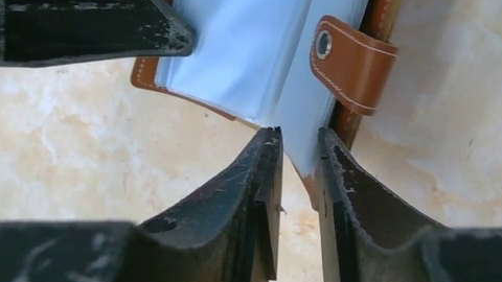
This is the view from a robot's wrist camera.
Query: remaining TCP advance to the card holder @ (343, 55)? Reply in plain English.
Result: The approach depth from the fingertips to the card holder @ (343, 55) is about 1.4 centimeters.
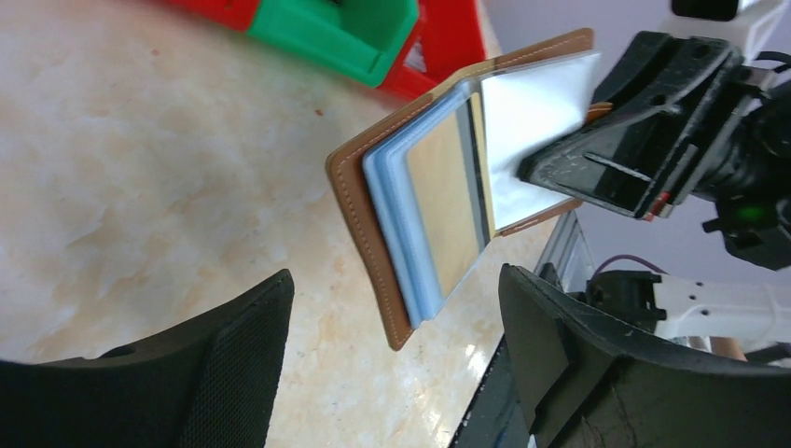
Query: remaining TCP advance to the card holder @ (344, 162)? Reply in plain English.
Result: The approach depth from the fingertips to the card holder @ (344, 162) is about 2.1 centimeters.
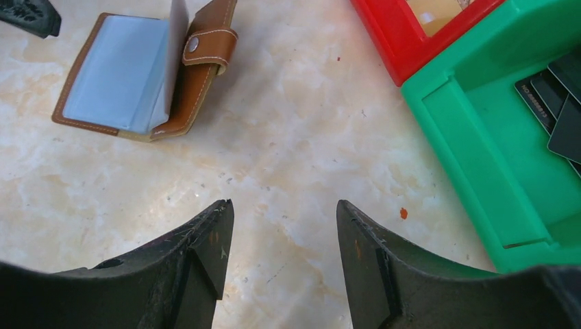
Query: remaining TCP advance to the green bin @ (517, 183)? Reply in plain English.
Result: The approach depth from the fingertips to the green bin is about 0.6 centimeters.
